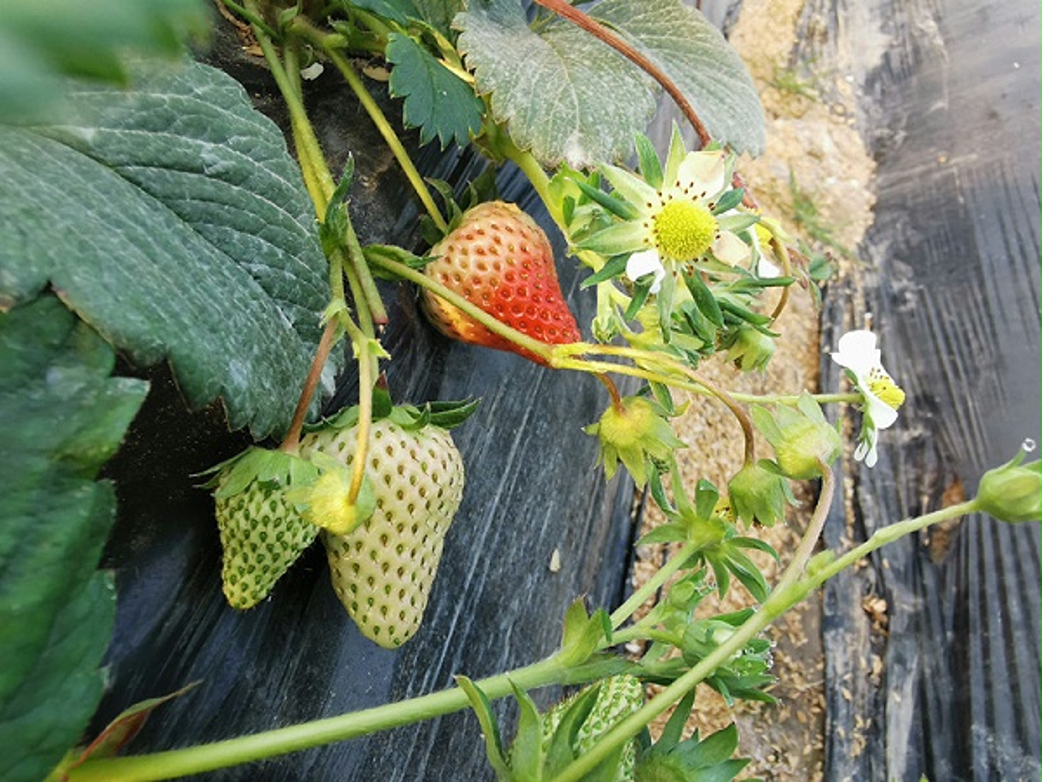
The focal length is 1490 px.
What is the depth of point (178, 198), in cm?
22.9
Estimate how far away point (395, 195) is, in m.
0.308
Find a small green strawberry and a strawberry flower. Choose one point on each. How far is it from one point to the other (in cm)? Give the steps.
Small green strawberry: at (396, 518), depth: about 25.2 cm
Strawberry flower: at (676, 212), depth: about 25.7 cm
Offset in the image plane: about 7.1 cm
Depth offset = 25.7 - 25.2 = 0.5 cm
Total distance = sqrt(offset in the image plane^2 + depth offset^2) = sqrt(7.1^2 + 0.5^2) = 7.1 cm
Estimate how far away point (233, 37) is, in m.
0.299
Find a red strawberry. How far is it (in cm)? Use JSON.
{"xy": [499, 280], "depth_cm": 28.8}
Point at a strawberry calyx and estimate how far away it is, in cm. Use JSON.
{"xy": [402, 414], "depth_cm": 25.5}
